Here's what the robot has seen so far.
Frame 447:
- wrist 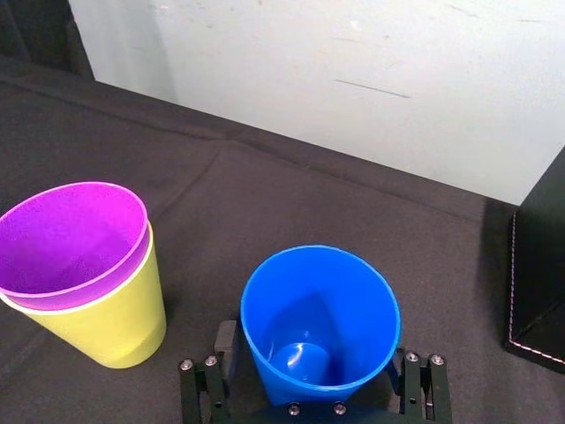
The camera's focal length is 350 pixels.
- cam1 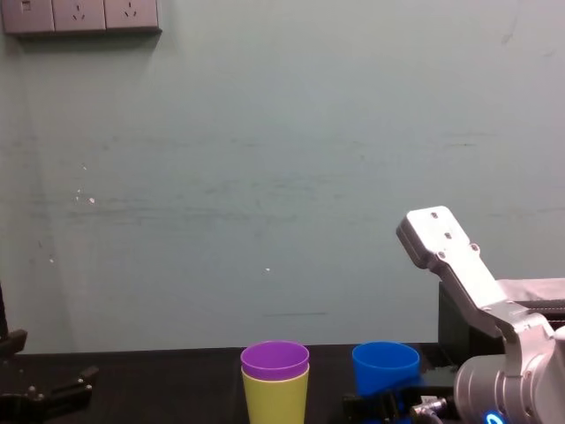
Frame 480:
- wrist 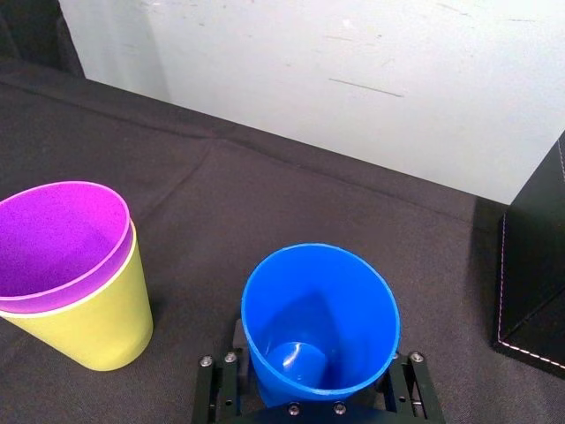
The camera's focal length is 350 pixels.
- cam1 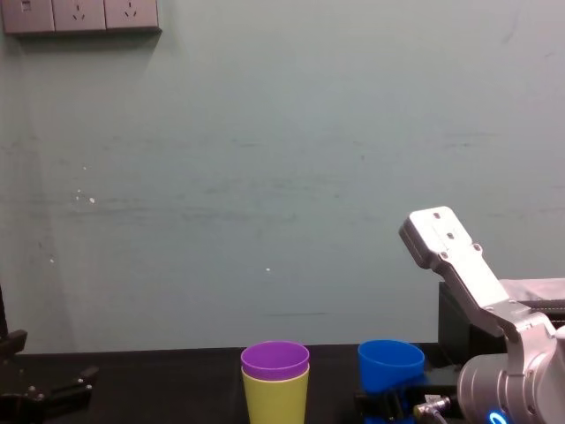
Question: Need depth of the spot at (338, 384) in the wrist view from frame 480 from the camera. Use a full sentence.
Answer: The camera is separated from the spot at (338, 384) in the wrist view from frame 480 by 17.6 centimeters.

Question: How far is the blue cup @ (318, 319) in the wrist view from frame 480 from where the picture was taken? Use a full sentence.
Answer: The camera is separated from the blue cup @ (318, 319) in the wrist view from frame 480 by 18.3 centimeters.

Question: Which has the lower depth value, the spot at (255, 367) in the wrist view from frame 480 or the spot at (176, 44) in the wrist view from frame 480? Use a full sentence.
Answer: Measured from the camera, the closer of the spot at (255, 367) in the wrist view from frame 480 and the spot at (176, 44) in the wrist view from frame 480 is the spot at (255, 367) in the wrist view from frame 480.

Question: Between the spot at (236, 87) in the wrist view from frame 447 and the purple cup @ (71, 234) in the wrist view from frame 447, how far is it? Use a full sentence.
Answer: The direct distance between the purple cup @ (71, 234) in the wrist view from frame 447 and the spot at (236, 87) in the wrist view from frame 447 works out to 56.3 centimeters.

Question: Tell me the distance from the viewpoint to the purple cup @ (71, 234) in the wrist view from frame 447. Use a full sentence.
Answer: The camera is separated from the purple cup @ (71, 234) in the wrist view from frame 447 by 17.5 centimeters.

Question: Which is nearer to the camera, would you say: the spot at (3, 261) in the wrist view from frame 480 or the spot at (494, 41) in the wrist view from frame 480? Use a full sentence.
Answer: Comparing the spot at (3, 261) in the wrist view from frame 480 and the spot at (494, 41) in the wrist view from frame 480, the smaller distance from the camera belongs to the spot at (3, 261) in the wrist view from frame 480.

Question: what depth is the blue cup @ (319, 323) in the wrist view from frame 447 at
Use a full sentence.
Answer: Seen from the camera, the blue cup @ (319, 323) in the wrist view from frame 447 lies at a depth of 18.8 centimeters.

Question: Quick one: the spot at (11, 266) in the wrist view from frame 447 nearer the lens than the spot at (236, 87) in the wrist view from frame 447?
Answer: Yep

